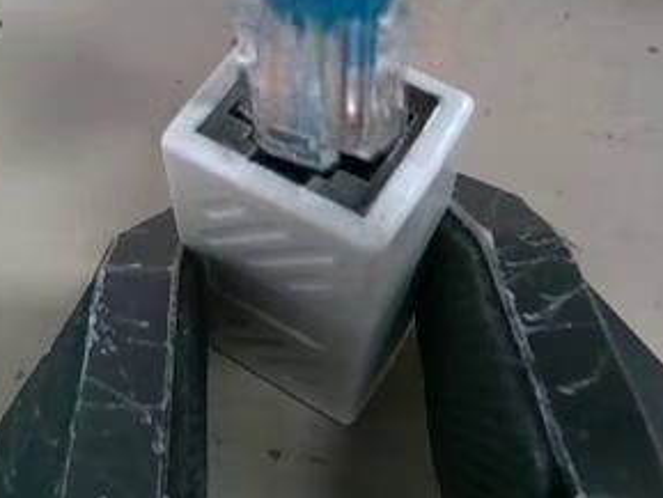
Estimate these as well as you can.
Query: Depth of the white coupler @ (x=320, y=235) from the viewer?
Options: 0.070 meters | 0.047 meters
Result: 0.070 meters
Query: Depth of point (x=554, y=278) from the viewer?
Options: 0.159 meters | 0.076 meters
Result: 0.076 meters
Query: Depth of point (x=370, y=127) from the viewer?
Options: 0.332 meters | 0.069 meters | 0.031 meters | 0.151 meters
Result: 0.069 meters
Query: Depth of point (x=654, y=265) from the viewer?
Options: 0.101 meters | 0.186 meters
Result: 0.101 meters
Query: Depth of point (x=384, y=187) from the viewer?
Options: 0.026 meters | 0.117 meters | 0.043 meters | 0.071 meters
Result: 0.071 meters
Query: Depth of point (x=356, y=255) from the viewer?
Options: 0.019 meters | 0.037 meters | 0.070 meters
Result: 0.070 meters
